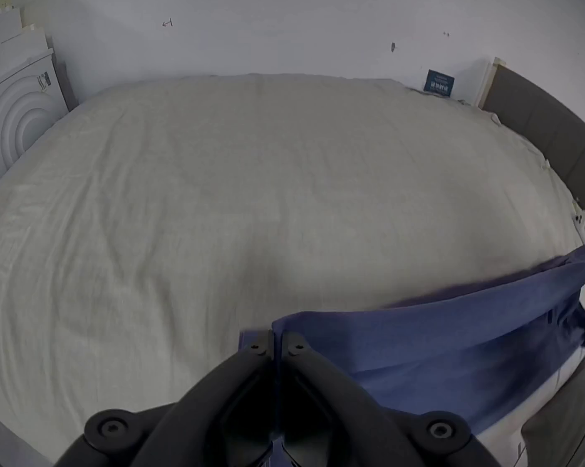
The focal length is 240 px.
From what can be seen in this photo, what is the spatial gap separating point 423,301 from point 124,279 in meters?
0.360

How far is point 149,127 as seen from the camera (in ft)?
1.489

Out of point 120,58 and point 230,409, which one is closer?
point 230,409

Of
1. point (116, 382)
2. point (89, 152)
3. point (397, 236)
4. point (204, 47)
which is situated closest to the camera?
point (116, 382)

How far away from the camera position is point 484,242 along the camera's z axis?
0.317m

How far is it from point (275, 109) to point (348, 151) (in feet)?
0.768

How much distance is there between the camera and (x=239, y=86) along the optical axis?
65.0cm

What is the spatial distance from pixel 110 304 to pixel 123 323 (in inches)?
1.24

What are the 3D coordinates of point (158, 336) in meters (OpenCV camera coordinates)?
(-0.134, 0.106, 0.198)

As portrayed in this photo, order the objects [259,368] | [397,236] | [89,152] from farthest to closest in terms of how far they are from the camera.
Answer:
[89,152] > [397,236] > [259,368]

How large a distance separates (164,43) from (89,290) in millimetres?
1049

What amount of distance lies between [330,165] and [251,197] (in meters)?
0.152

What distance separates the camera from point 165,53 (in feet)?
2.381

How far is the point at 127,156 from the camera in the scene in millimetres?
374

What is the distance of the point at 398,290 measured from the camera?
259 millimetres

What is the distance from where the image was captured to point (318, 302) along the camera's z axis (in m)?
0.242

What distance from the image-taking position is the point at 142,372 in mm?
173

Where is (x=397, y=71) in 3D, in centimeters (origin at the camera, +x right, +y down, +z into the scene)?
(50.4, -75.5, 87.1)

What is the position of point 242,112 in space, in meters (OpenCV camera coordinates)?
(-0.115, -0.289, 0.505)

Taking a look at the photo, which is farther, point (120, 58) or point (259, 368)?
point (120, 58)

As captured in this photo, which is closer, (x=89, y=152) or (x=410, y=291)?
(x=410, y=291)

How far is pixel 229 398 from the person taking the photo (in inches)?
2.33

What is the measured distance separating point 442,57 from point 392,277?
1215 mm
